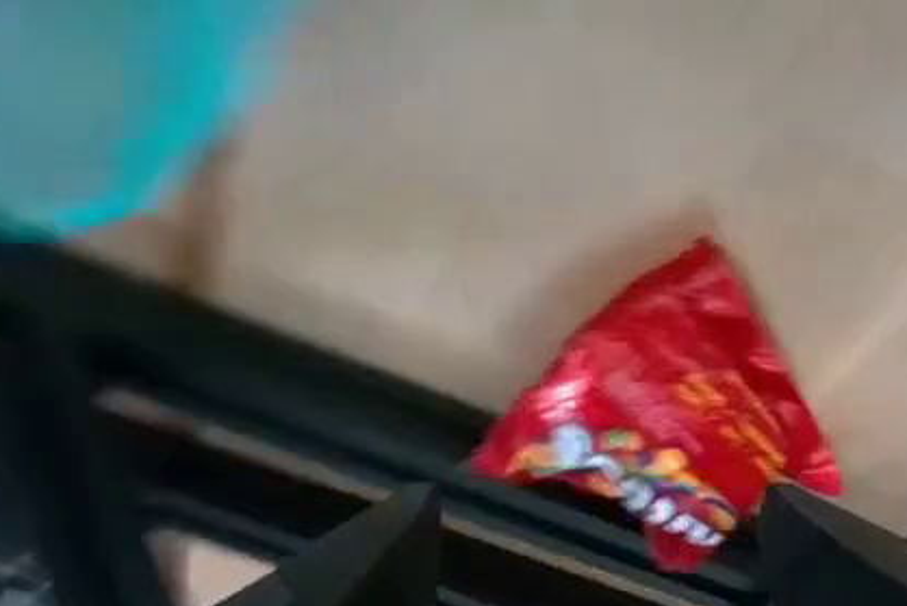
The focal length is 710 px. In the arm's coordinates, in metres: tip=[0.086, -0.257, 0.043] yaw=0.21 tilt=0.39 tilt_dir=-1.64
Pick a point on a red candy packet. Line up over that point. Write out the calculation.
Red candy packet: pixel (662, 420)
Where the gripper would land: (618, 370)
Gap right in the picture: about 0.010 m
Gap up in the picture: about -0.012 m
Picture right, in the arm's axes = (cos(yaw), sin(yaw)) = (cos(0.21), sin(0.21)) = (0.978, 0.208)
Picture up, in the arm's axes = (-sin(yaw), cos(yaw)) = (-0.208, 0.978)
Move = gap right * picture right + gap up * picture up = 0.010 * (0.978, 0.208) + (-0.012) * (-0.208, 0.978) = (0.012, -0.010) m
Goal = tip + move = (0.086, -0.257) + (0.012, -0.010) = (0.098, -0.267) m
Distance to move = sqrt(0.012^2 + (-0.010)^2) = 0.016 m
Lined up to begin with (within 0.02 m)? 0.016 < 0.02, so yes
